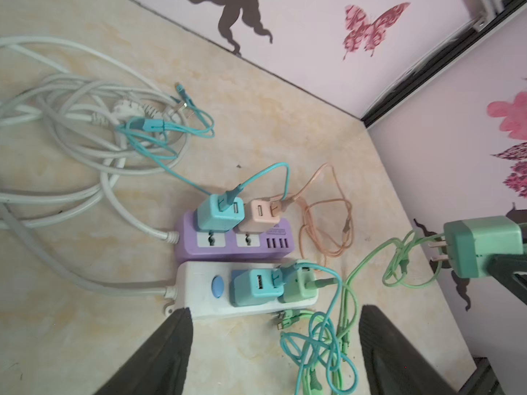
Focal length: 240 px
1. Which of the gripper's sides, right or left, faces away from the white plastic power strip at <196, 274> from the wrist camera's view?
right
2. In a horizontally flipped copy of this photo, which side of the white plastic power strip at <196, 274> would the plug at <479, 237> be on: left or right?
left
